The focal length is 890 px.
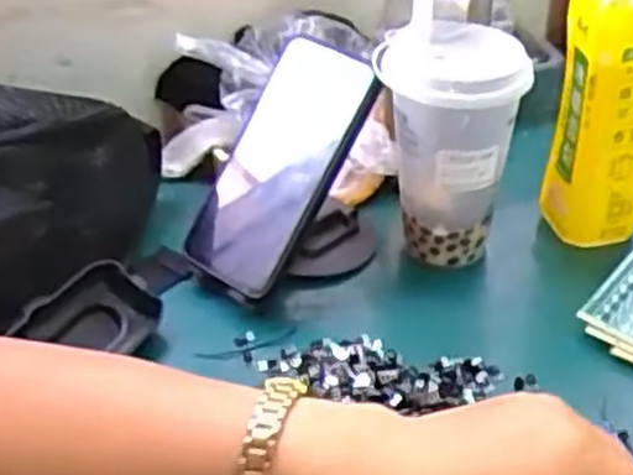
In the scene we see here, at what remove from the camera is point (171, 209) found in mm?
655

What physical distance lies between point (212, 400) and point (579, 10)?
0.32 m

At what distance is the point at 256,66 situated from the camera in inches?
25.25

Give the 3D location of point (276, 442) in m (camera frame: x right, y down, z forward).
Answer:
(-0.014, 0.081, 0.356)

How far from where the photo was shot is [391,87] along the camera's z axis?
1.727ft

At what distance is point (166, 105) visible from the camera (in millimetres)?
697

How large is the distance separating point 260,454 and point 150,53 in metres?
0.40

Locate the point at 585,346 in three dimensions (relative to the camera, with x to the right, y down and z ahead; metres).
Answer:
(0.164, 0.067, 0.520)

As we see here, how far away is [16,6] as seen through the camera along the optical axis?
0.61 metres

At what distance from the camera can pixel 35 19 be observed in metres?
0.62

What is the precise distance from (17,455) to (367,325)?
228mm

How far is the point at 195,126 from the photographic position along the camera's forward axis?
0.67m

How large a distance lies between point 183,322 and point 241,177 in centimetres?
12.0

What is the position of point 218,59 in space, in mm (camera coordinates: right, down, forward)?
(-66, -125, 646)

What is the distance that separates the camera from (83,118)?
0.57m

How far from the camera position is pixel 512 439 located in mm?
341

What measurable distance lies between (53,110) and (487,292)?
0.943 ft

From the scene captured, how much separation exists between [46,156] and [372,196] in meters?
0.23
